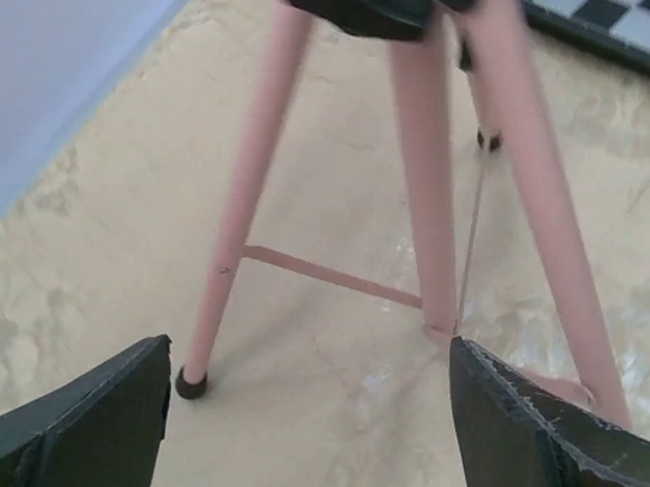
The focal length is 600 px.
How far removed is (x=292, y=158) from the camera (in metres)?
0.49

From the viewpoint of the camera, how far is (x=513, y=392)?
10.6 cm

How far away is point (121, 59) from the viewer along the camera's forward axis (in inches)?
23.72

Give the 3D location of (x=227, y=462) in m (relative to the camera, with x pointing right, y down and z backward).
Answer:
(-0.060, 0.134, -0.366)

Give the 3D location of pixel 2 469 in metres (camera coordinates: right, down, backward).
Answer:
(-0.041, 0.029, -0.077)

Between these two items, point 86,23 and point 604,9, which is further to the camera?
point 86,23

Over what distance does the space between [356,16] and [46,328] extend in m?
0.39

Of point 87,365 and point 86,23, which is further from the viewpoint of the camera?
point 86,23

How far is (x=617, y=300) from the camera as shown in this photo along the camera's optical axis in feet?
1.22

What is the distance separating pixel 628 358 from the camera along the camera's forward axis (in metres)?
0.35

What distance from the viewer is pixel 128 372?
0.396ft

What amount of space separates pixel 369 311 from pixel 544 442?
318 millimetres

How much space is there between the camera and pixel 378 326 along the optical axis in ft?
1.30

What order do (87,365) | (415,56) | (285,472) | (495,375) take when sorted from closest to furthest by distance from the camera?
(495,375), (415,56), (285,472), (87,365)

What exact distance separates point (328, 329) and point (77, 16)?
0.39 meters

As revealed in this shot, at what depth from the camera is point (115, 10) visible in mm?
599

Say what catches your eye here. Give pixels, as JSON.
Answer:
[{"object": "tripod legs", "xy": [423, 196]}]

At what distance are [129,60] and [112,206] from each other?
0.590ft
